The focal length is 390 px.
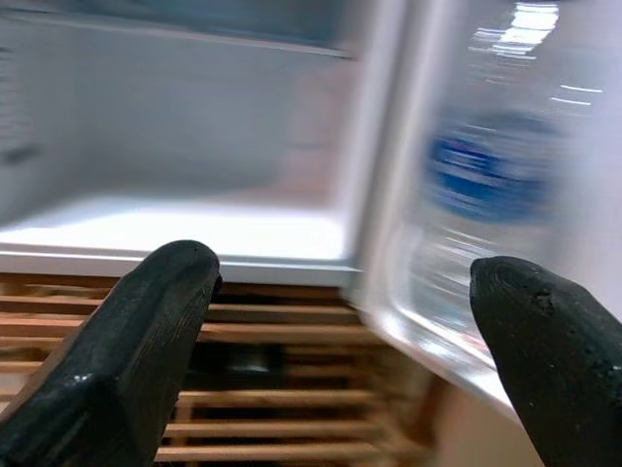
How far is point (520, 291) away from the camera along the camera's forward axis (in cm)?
7.8

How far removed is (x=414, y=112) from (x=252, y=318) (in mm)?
246

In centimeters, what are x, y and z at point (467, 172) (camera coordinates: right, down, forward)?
(6.9, -2.4, 17.0)

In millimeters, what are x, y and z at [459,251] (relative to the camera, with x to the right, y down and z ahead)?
(71, 11, 186)

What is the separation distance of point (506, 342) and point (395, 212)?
0.137 metres

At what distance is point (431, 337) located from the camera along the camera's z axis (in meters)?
0.218

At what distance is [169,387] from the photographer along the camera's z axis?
0.237ft

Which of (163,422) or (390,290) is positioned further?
(390,290)

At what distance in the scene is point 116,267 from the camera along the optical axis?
37.4 cm

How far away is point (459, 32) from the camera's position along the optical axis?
6.85 inches

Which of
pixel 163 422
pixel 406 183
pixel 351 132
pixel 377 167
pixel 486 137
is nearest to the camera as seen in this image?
pixel 163 422

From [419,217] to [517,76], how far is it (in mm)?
75

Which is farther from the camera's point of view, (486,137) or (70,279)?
(70,279)

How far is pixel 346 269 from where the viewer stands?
385 millimetres

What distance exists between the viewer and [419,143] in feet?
0.628

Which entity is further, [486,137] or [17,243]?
[17,243]

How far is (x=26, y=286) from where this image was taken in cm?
37.6

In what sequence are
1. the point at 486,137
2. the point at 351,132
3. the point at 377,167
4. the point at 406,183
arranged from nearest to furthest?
the point at 486,137 < the point at 406,183 < the point at 377,167 < the point at 351,132

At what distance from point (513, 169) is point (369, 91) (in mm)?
232

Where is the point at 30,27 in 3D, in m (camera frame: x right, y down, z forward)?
(-0.273, -0.196, 0.385)

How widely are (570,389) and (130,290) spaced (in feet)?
0.253

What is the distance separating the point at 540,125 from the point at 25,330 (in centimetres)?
39.6

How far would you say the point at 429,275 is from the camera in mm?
206
